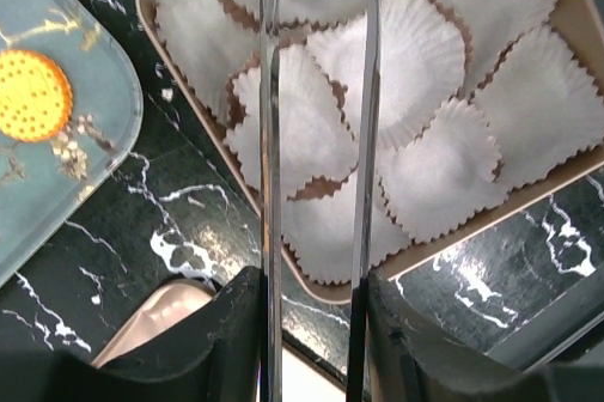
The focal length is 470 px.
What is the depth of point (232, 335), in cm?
9.1
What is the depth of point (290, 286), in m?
0.294
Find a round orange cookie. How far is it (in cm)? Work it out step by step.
Pixel: (23, 87)
Opposite edges: (24, 50), (24, 140)
Size in pixels = 140 - 50 = 90 px
Physical size ≈ 4.8 cm
Distance = focal length * physical size / size in pixels = 470 * 4.8 / 90 = 25.1 cm
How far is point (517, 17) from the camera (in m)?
0.242
